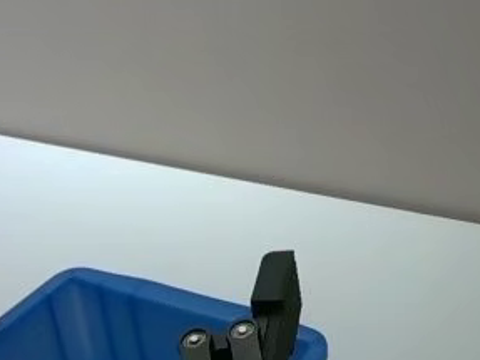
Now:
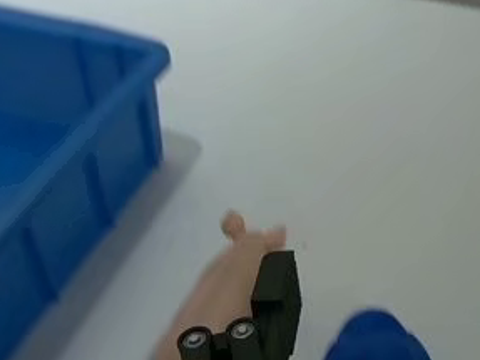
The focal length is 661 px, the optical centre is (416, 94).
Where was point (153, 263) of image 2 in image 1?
out of view
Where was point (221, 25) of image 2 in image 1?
[367, 277]
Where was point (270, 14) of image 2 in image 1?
[413, 262]
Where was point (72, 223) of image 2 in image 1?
out of view
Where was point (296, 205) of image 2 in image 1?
out of view
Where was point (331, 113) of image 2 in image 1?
out of view
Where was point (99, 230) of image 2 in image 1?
out of view
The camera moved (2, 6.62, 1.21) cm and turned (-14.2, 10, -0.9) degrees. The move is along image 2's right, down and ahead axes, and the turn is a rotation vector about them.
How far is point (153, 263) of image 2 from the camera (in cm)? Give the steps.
Match in image 1: out of view, so can't triangulate
Depth ~ 32.9 cm
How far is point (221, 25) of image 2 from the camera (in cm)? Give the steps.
Match in image 1: (367, 277)
Lens distortion: small
With the camera's turn undone = (367, 277) rotated by (14.2, -10, 0.9) degrees = (250, 109)
Disparity in y = 109 - 25 = 84 px
Pixels from centre = 109 - 94 = 15 px
Depth = (focal length * move down - pixels from centre * move ahead) / disparity = (661 * 6.62 - 15 * 1.21) / 84 = (4375.82 - 18.15) / 84 = 4357.67 / 84 = 51.9 cm
